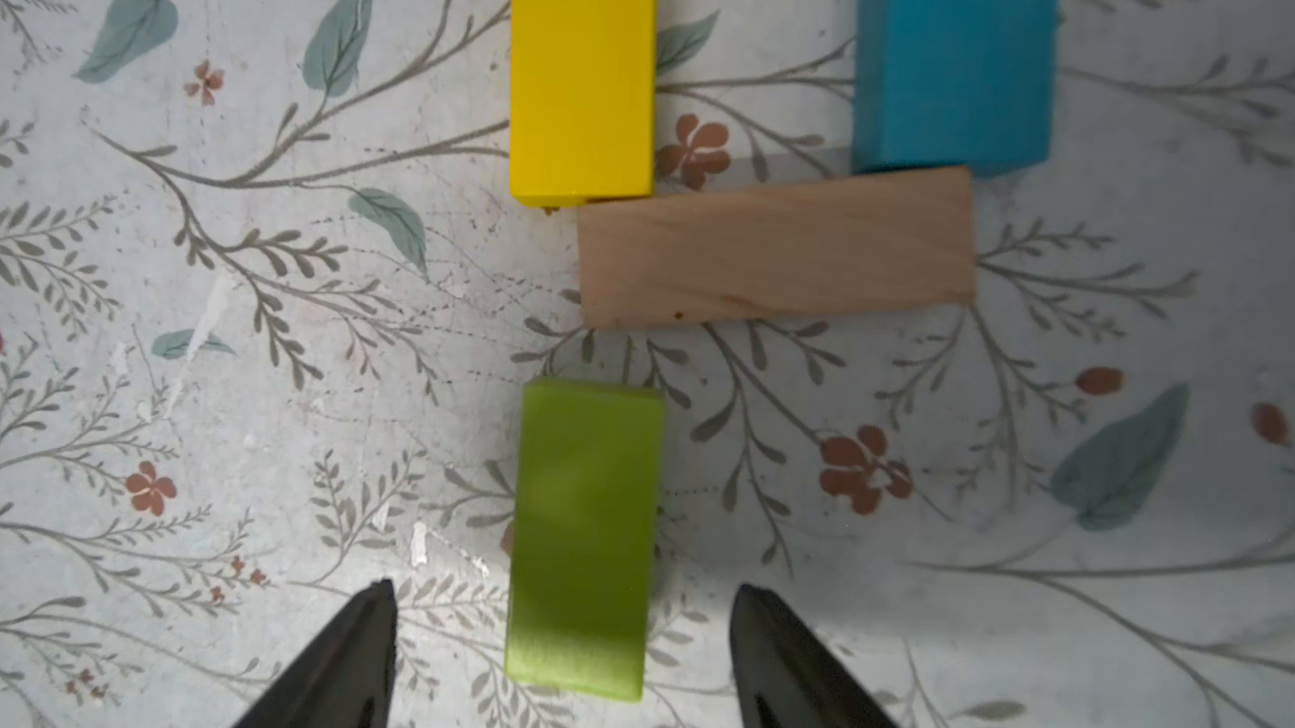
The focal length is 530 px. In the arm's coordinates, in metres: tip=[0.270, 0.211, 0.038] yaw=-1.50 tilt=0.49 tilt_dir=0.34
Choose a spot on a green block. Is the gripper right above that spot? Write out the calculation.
Green block: pixel (583, 540)
Going straight down, the gripper lands at: (584, 578)
Gap right in the image: about 0.000 m
Gap up in the image: about 0.008 m
Image right, in the arm's axes = (cos(yaw), sin(yaw)) = (cos(-1.50), sin(-1.50)) = (0.071, -0.997)
Image up, in the arm's axes = (-sin(yaw), cos(yaw)) = (0.997, 0.071)
Move = gap right * image right + gap up * image up = 0.000 * (0.071, -0.997) + 0.008 * (0.997, 0.071) = (0.008, 0.001) m
Target = tip + move = (0.270, 0.211) + (0.008, 0.001) = (0.278, 0.212) m
Distance to move = sqrt(0.008^2 + 0.001^2) = 0.008 m
Lined up (within 0.02 m)? 0.008 < 0.02, so yes
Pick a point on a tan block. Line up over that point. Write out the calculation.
Tan block: pixel (778, 248)
Going straight down, the gripper lands at: (584, 578)
Gap right in the image: about 0.038 m
Gap up in the image: about 0.064 m
Image right, in the arm's axes = (cos(yaw), sin(yaw)) = (cos(-1.50), sin(-1.50)) = (0.071, -0.997)
Image up, in the arm's axes = (-sin(yaw), cos(yaw)) = (0.997, 0.071)
Move = gap right * image right + gap up * image up = 0.038 * (0.071, -0.997) + 0.064 * (0.997, 0.071) = (0.067, -0.033) m
Target = tip + move = (0.270, 0.211) + (0.067, -0.033) = (0.337, 0.178) m
Distance to move = sqrt(0.067^2 + (-0.033)^2) = 0.075 m
Lined up already (within 0.02 m)? 0.075 >= 0.02, so no
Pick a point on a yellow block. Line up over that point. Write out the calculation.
Yellow block: pixel (583, 37)
Going straight down, the gripper lands at: (584, 578)
Gap right in the image: about -0.001 m
Gap up in the image: about 0.104 m
Image right, in the arm's axes = (cos(yaw), sin(yaw)) = (cos(-1.50), sin(-1.50)) = (0.071, -0.997)
Image up, in the arm's axes = (-sin(yaw), cos(yaw)) = (0.997, 0.071)
Move = gap right * image right + gap up * image up = -0.001 * (0.071, -0.997) + 0.104 * (0.997, 0.071) = (0.104, 0.008) m
Target = tip + move = (0.270, 0.211) + (0.104, 0.008) = (0.374, 0.219) m
Distance to move = sqrt(0.104^2 + 0.008^2) = 0.104 m
Lined up already (within 0.02 m)? 0.104 >= 0.02, so no
